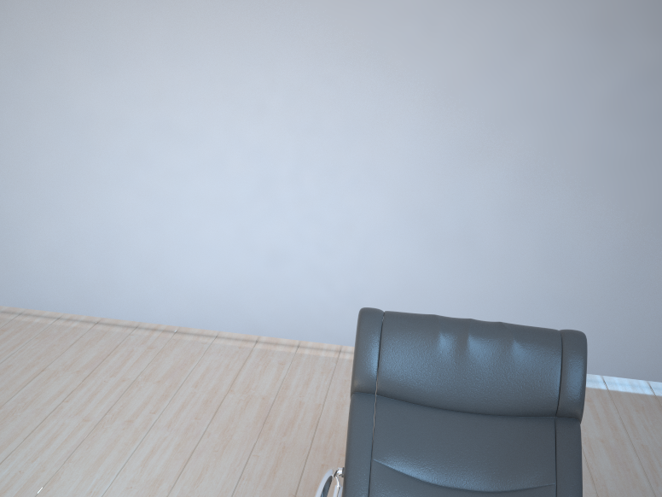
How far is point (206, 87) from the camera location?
4086 millimetres

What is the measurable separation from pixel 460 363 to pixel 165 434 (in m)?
1.65

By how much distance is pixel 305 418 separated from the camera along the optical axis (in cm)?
367

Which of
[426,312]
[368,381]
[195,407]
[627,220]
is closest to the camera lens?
[368,381]

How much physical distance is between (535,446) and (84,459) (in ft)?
6.38

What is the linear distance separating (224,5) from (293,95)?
574 mm

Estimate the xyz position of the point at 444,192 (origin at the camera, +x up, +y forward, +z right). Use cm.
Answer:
(30, 407, 61)

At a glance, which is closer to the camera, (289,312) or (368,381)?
(368,381)

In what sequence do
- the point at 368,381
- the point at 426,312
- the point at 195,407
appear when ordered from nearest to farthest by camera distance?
1. the point at 368,381
2. the point at 195,407
3. the point at 426,312

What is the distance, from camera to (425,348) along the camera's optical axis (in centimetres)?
241

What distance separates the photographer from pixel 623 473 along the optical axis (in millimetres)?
3379

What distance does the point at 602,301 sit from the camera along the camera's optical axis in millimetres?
4118

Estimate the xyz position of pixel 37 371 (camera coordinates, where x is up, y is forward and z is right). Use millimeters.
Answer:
(-645, 3956, -1549)

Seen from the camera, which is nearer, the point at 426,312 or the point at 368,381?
the point at 368,381

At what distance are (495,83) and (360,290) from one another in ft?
4.38

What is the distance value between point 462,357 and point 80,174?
279 cm

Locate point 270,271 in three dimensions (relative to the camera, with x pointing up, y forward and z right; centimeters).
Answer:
(-13, 434, -35)

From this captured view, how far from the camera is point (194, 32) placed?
4.01m

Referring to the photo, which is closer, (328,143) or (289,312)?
(328,143)

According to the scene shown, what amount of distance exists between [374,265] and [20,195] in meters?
2.12

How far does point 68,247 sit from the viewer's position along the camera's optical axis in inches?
176

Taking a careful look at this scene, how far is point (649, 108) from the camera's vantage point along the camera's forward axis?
3.81 metres

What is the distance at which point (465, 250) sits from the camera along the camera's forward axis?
4146 millimetres
